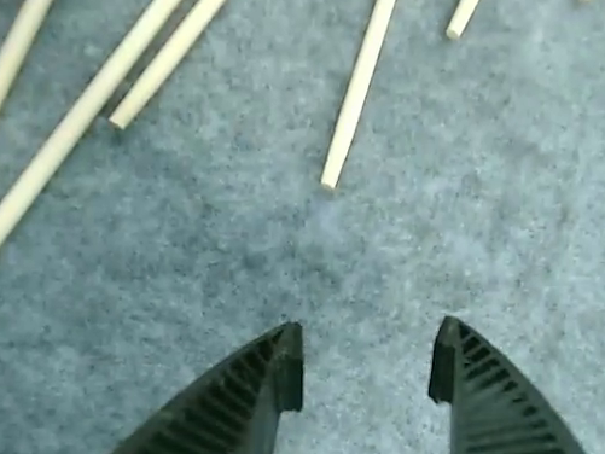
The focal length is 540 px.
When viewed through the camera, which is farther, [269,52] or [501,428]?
[269,52]

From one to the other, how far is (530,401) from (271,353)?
0.173 ft

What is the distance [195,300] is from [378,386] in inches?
2.33

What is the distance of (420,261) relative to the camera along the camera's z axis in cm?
17.0

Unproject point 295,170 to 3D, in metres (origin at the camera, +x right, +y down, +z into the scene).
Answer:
(-0.002, -0.018, 0.176)

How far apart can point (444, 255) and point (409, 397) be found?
45 mm

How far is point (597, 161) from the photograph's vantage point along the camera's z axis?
0.18 m

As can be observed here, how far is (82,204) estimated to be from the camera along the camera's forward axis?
0.17 meters

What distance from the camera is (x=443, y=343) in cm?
11.6

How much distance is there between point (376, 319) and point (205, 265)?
54 mm

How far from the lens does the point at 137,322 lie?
15.9 cm

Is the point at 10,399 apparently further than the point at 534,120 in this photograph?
No

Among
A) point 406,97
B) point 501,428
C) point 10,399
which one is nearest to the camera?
point 501,428

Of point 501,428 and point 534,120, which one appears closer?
point 501,428

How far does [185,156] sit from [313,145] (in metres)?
0.04

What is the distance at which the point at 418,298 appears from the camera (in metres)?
0.17

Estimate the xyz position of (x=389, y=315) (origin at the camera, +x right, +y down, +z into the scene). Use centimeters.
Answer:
(2.6, 2.7, 16.4)

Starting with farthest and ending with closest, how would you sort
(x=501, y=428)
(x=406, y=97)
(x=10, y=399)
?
1. (x=406, y=97)
2. (x=10, y=399)
3. (x=501, y=428)

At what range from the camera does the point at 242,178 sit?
17.4 centimetres

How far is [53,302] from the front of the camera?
6.26 inches

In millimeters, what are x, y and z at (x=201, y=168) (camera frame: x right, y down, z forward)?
(-32, -18, 174)

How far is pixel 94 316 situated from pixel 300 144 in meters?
0.08

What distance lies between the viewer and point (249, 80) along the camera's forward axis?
0.18m
